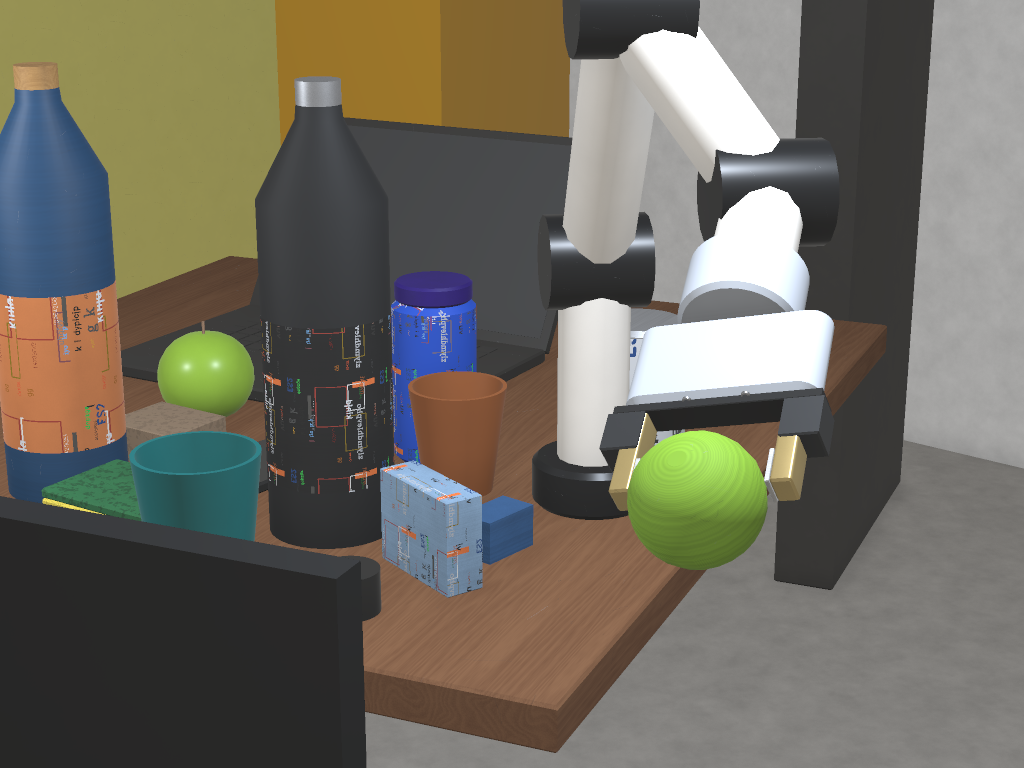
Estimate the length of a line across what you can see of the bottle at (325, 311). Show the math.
Physical size ≈ 8.6 cm
Endpoints: (260, 314), (390, 310)
Size in the image = √((390 − 260)² + (314 − 310)²) = 130 px
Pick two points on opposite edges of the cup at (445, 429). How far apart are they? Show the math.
Physical size ≈ 6.2 cm
Endpoints: (414, 425), (499, 437)
Size in the image = √((499 − 414)² + (437 − 425)²) = 86 px
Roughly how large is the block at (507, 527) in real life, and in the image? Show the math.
Physical size ≈ 4.1 cm
Endpoints: (507, 497), (507, 556)
Size in the image = 556 − 497 = 59 px
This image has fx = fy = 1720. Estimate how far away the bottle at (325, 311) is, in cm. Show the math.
Depth = focal length × physical size / size in the image = 1720 × 8.6 / 130 = 113.8 cm
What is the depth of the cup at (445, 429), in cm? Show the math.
Depth = focal length × physical size / size in the image = 1720 × 6.2 / 86 = 124.0 cm
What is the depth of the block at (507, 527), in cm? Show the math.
Depth = focal length × physical size / size in the image = 1720 × 4.1 / 59 = 119.5 cm
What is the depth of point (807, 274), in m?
1.000
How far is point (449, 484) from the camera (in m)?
1.105
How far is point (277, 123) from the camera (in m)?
4.643
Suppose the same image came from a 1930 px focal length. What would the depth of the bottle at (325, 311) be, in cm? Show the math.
Depth = focal length × physical size / size in the image = 1930 × 8.6 / 130 = 127.7 cm
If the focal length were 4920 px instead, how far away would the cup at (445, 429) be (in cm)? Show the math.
Depth = focal length × physical size / size in the image = 4920 × 6.2 / 86 = 354.7 cm
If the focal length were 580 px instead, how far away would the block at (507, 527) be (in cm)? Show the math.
Depth = focal length × physical size / size in the image = 580 × 4.1 / 59 = 40.3 cm
